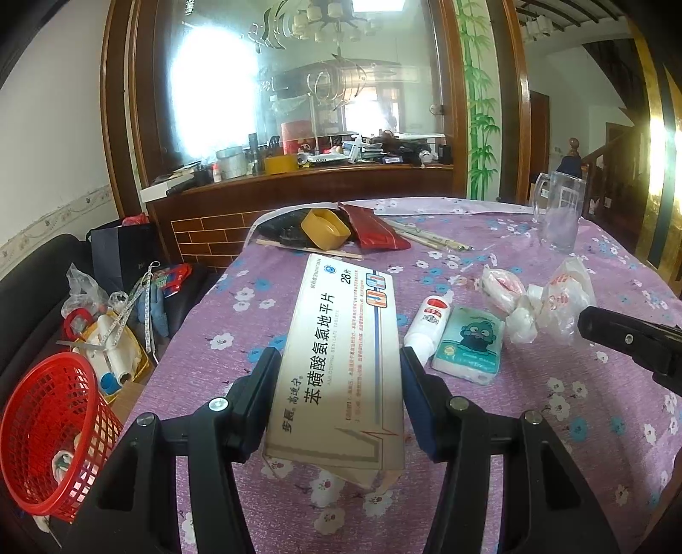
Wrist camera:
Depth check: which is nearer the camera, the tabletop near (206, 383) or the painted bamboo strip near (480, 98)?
The tabletop is closer.

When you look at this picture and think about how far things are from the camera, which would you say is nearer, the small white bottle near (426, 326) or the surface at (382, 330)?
The surface at (382, 330), it seems.

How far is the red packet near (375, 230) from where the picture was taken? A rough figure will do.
41 centimeters, roughly.

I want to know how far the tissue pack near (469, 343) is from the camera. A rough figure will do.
Estimated at 20 centimeters.

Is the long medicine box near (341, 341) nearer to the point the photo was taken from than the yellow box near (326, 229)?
Yep

